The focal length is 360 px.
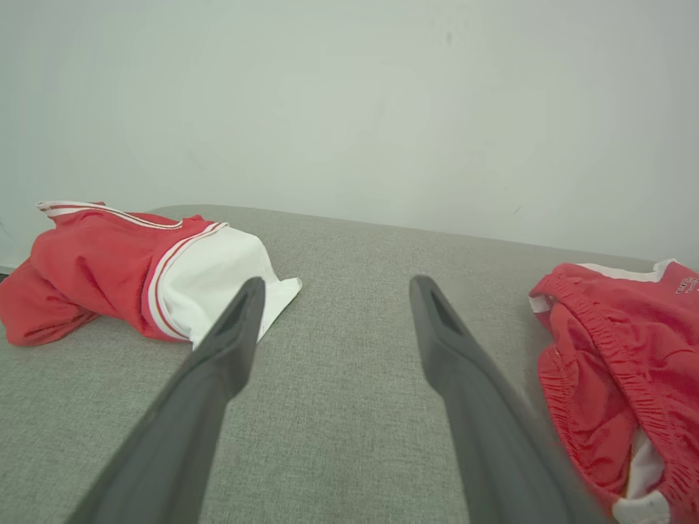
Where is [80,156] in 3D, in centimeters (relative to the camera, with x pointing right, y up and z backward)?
(-49.4, 19.5, -62.3)

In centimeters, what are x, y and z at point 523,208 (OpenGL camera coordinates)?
(30.5, 9.3, -63.7)

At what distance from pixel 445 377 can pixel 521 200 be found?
629mm

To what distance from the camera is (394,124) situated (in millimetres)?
585

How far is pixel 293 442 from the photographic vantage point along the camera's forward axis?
197 millimetres

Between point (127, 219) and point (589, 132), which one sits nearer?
point (127, 219)

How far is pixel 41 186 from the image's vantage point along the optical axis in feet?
2.130

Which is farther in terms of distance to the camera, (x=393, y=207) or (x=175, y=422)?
(x=393, y=207)

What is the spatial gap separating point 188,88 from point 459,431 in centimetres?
65.8

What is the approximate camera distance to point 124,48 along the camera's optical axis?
548 millimetres

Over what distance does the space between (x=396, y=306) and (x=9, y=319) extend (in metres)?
0.296

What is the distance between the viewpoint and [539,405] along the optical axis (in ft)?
0.764

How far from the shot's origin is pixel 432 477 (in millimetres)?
190

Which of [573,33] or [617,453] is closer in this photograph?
[617,453]

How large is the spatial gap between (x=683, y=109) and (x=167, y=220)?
0.763m

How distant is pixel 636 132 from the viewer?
57.5cm

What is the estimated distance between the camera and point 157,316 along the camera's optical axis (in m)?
0.231
